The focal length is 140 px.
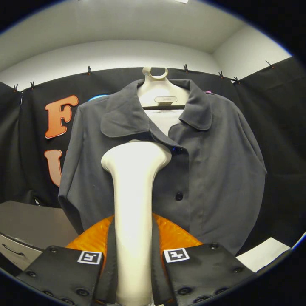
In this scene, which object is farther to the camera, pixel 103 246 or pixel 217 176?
pixel 217 176

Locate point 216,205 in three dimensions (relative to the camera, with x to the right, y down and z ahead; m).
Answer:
(0.135, 0.120, 0.247)

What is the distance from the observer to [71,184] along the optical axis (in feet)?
0.63

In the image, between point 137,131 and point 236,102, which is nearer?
point 137,131

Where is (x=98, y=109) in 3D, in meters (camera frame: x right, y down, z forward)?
(-0.110, -0.106, 0.262)

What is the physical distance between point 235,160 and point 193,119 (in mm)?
138

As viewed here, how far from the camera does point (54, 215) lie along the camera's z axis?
0.37 metres

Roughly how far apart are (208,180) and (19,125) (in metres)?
1.37

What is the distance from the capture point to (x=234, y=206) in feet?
0.82

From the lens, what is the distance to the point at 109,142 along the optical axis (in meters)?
0.24

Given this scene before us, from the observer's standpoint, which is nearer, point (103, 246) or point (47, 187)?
point (103, 246)

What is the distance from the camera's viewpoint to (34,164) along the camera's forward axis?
80.3 centimetres

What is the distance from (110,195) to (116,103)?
0.20 meters

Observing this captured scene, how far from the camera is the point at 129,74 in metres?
0.94

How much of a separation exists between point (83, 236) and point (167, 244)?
0.212ft

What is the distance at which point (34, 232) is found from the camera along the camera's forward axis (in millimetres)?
227

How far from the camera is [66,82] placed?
2.830ft
